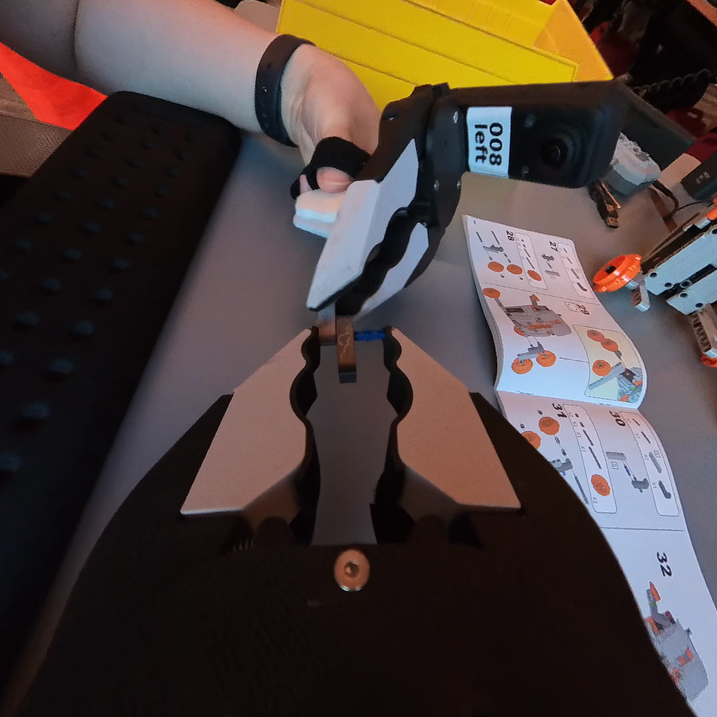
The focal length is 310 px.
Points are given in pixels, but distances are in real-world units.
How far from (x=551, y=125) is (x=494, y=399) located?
0.526ft

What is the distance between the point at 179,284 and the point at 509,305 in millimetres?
242

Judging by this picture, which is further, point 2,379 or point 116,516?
point 2,379

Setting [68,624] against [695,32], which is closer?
[68,624]

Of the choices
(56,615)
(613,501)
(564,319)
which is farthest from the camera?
(564,319)

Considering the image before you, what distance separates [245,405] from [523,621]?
0.076 metres

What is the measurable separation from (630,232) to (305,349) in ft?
1.458

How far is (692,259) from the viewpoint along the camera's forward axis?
271 millimetres

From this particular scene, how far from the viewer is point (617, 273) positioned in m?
0.270

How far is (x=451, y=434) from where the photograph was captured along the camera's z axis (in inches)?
3.16

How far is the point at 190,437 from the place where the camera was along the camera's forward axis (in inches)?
3.13

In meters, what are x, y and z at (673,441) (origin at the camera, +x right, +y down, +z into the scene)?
(0.240, 0.063, 0.236)

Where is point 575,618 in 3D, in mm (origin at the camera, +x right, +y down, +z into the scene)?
(32, 39, 46)

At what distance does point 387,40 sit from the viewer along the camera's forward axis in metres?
0.262

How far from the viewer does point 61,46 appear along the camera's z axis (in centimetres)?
22.3

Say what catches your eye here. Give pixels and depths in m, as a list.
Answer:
- grey table (248,308): 0.202 m
- yellow bin (426,43): 0.261 m
- small blue pin (370,335): 0.144 m
- black studded mat (91,268): 0.166 m
- orange wheel (618,272): 0.270 m
- open instruction booklet (552,332): 0.237 m

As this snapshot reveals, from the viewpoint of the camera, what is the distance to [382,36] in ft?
0.854

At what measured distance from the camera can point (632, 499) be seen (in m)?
0.201
